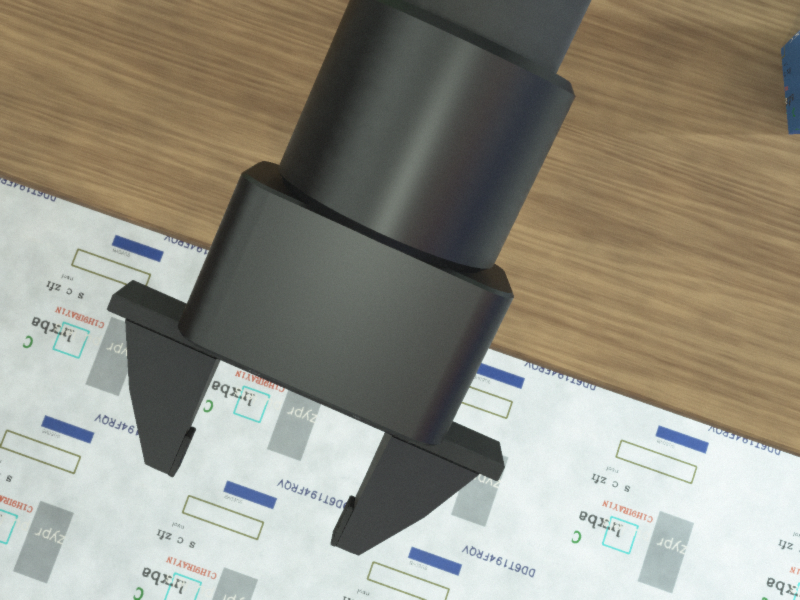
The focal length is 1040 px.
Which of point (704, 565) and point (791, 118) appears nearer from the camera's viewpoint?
point (791, 118)

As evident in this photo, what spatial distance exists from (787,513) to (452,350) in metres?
1.338

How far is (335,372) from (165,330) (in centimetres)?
5.7

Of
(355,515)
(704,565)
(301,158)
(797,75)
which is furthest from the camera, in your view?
(704,565)

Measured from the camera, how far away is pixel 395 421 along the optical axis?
1.019 ft

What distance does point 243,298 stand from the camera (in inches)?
11.94

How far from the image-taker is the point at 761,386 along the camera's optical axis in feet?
2.375

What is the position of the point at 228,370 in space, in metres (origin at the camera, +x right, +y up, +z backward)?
(-0.249, -0.102, -1.516)

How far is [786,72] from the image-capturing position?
2.439ft

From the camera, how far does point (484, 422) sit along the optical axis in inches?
59.38

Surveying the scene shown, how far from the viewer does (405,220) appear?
0.942 ft

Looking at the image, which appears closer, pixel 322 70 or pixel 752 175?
pixel 322 70

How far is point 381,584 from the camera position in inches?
58.29

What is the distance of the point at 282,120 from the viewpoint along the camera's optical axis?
745 millimetres

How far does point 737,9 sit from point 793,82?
0.231ft

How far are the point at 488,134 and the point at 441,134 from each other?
0.013 metres

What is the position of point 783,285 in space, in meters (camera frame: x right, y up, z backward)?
(0.269, 0.010, -0.732)

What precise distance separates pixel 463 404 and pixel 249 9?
86.2 cm

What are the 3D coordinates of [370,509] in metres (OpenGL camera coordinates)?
(-0.010, -0.068, -0.338)

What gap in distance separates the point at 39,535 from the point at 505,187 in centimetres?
136.0

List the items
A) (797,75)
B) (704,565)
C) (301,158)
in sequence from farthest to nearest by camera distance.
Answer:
(704,565) → (797,75) → (301,158)

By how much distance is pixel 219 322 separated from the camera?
0.305 metres
